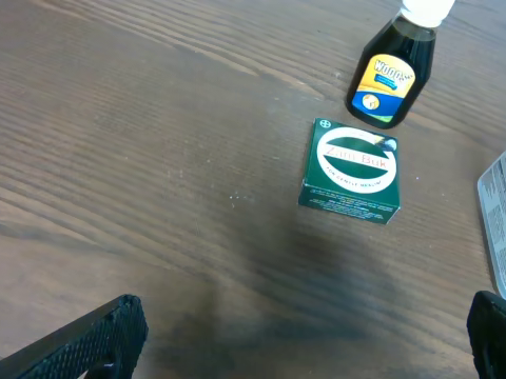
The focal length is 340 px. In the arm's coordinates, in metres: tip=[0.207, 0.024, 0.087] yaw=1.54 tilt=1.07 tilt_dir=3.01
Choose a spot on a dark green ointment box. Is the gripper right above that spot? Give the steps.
Dark green ointment box: at (351, 178)
Where the gripper would land: (256, 363)
Error right in the picture ≈ 0.050 m
Error up in the picture ≈ 0.108 m
Picture right, in the arm's axes = (cos(yaw), sin(yaw)) = (cos(1.54), sin(1.54)) = (0.031, 1.000)
Picture up, in the arm's axes = (-sin(yaw), cos(yaw)) = (-1.000, 0.031)
Move = error right * picture right + error up * picture up = 0.050 * (0.031, 1.000) + 0.108 * (-1.000, 0.031) = (-0.106, 0.053) m
Goal = tip + move = (0.207, 0.024) + (-0.106, 0.053) = (0.101, 0.077) m
Length of the move = sqrt((-0.106)^2 + 0.053^2) = 0.119 m
Lined up (within 0.02 m)? 0.119 >= 0.02, so no
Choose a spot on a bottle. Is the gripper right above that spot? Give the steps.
Bottle: at (391, 77)
Where the gripper would land: (256, 363)
Error right in the picture ≈ 0.078 m
Error up in the picture ≈ 0.186 m
Picture right, in the arm's axes = (cos(yaw), sin(yaw)) = (cos(1.54), sin(1.54)) = (0.031, 1.000)
Picture up, in the arm's axes = (-sin(yaw), cos(yaw)) = (-1.000, 0.031)
Move = error right * picture right + error up * picture up = 0.078 * (0.031, 1.000) + 0.186 * (-1.000, 0.031) = (-0.184, 0.084) m
Goal = tip + move = (0.207, 0.024) + (-0.184, 0.084) = (0.023, 0.108) m
Length of the move = sqrt((-0.184)^2 + 0.084^2) = 0.202 m
Lined up (within 0.02 m)? 0.202 >= 0.02, so no
